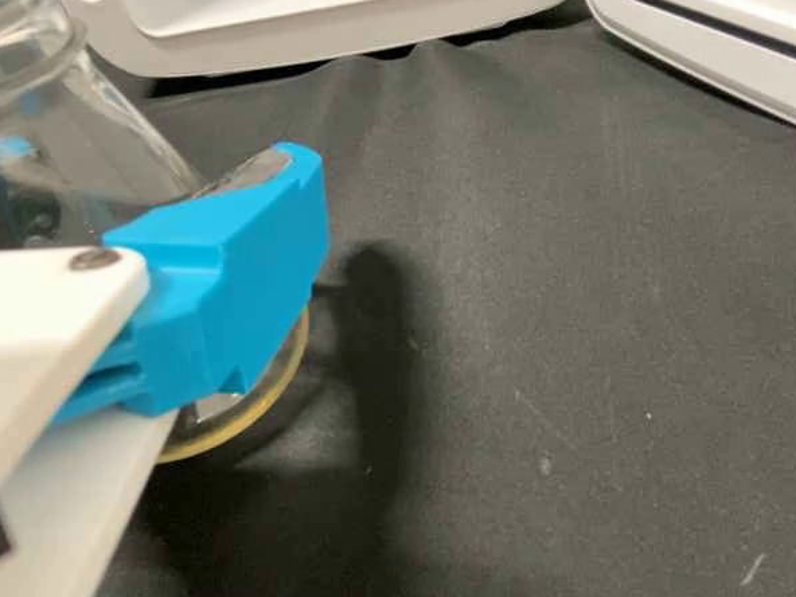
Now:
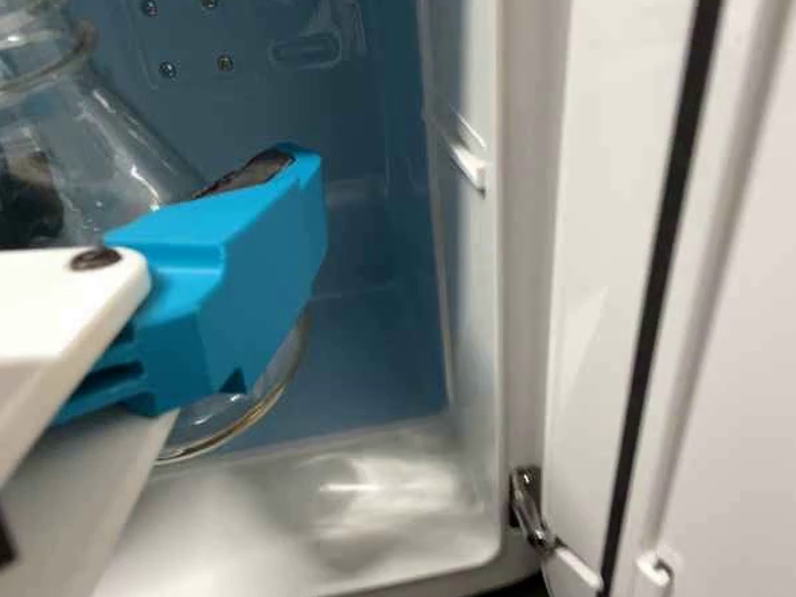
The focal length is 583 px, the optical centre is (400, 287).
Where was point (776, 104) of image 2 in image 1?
out of view
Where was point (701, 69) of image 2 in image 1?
out of view
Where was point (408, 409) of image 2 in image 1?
out of view
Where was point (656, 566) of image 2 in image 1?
out of view
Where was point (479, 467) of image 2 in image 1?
out of view
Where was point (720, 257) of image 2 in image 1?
out of view
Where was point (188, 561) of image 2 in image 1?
out of view
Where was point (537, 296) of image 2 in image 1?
out of view
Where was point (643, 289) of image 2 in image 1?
out of view
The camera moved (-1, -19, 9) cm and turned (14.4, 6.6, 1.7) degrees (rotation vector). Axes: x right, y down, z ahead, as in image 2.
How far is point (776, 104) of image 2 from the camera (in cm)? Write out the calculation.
In image 1: out of view, so can't triangulate
Depth by eye ≈ 10.1 cm
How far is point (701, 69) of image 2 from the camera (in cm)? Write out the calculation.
In image 1: out of view, so can't triangulate
Depth by eye ≈ 10.4 cm
